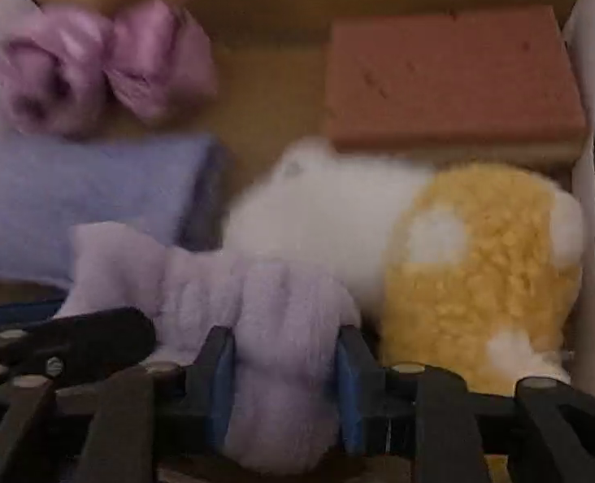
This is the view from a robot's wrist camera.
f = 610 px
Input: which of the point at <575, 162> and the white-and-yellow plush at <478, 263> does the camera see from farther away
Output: the point at <575, 162>
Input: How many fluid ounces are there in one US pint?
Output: There are 16 US fluid ounces in one US pint.
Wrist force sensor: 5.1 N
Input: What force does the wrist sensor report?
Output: 5.1 N
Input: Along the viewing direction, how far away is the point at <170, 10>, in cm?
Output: 25.0 centimetres
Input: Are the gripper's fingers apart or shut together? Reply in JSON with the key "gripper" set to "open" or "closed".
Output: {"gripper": "open"}
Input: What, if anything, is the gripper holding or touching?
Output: The gripper has a soft, fuzzy lavender item between its fingers.
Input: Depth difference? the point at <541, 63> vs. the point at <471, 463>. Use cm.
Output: 14.5 centimetres
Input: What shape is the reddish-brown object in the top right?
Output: A rectangular block
